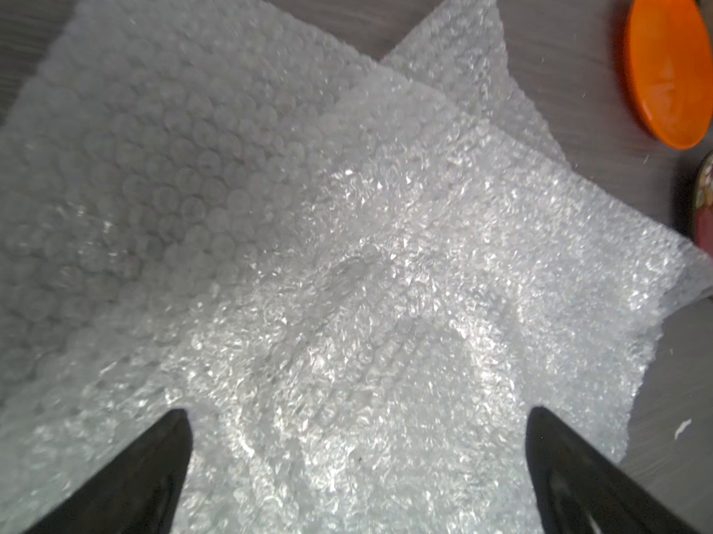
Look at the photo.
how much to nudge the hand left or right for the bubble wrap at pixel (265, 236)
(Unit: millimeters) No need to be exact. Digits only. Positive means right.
-38
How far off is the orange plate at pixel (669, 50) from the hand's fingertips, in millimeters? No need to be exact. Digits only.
446
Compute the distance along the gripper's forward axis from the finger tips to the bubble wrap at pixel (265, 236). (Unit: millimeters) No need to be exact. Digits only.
84
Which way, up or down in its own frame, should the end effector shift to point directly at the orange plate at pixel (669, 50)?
up
